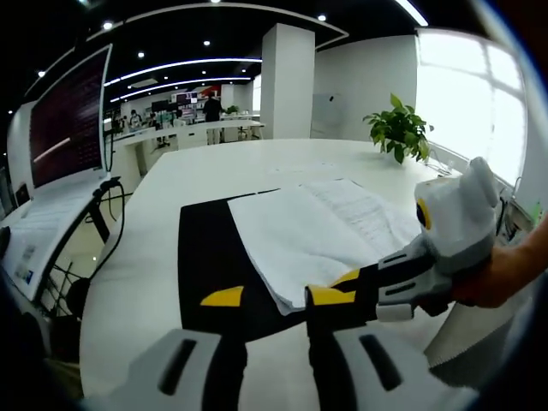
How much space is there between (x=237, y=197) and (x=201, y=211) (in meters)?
0.10

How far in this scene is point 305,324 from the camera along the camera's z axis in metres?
0.17

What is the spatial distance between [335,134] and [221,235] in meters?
3.46

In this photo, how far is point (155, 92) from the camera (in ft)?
15.09

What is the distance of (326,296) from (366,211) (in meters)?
0.31

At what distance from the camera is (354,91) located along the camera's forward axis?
250.9 centimetres

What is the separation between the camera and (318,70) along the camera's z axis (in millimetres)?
3159

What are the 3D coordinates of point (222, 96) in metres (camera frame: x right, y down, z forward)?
(-2.023, -4.103, 5.692)

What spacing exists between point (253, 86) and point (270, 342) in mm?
7230

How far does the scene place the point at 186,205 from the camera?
38.7 centimetres

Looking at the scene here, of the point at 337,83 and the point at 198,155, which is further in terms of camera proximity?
the point at 337,83

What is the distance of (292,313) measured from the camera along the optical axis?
0.594ft

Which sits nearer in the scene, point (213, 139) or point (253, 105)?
point (213, 139)

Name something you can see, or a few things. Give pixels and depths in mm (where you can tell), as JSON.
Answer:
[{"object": "white pillar", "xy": [288, 81], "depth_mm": 2382}, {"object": "potted plant", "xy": [398, 129], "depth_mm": 696}, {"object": "big window", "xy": [467, 95]}]

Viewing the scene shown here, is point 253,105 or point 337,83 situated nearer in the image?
point 337,83

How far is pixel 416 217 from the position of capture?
14.00 inches

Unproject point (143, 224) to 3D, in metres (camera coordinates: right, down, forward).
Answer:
(-0.287, 0.042, 0.312)

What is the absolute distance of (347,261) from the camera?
242 millimetres
